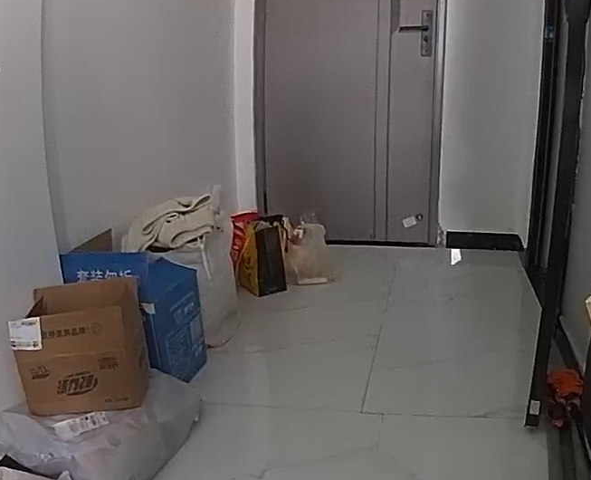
Tell me the distance from the camera to point column 95, row 401. Answer: Depth: 3.5 feet.
Tell me the distance from the camera to the grey door at column 359, row 42. Answer: Depth: 7.9 feet.
Tell me the distance from the camera to point column 195, row 3. Answer: Depth: 6.7 feet.
Tell me the distance from the camera to point column 303, row 192. Answer: Depth: 8.8 feet.
